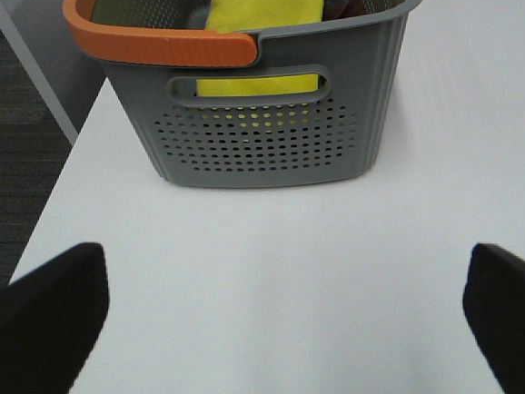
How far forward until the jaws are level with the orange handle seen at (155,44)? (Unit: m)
About 0.194m.
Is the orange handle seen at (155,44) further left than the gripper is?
Yes.
